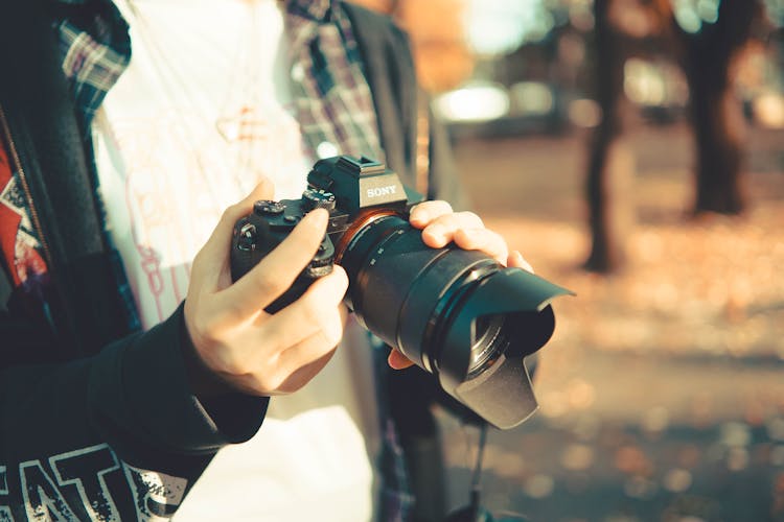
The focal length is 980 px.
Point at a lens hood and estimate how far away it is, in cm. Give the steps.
Position in the image: (517, 341)
Edges: (480, 414), (520, 268)
Span in the image = √((520 − 480)² + (414 − 268)²) = 151 px
Actual span ≈ 8.3 cm
Depth = focal length × actual span ÷ span in the image = 980 × 8.3 ÷ 151 = 53.9 cm
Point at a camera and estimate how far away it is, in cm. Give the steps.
Position in the image: (415, 284)
Edges: (255, 203), (534, 397)
Span in the image = √((534 − 255)² + (397 − 203)²) = 340 px
Actual span ≈ 18.4 cm
Depth = focal length × actual span ÷ span in the image = 980 × 18.4 ÷ 340 = 53.0 cm
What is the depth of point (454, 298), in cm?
51.1
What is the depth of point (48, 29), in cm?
55.2
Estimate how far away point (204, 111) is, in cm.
60.6
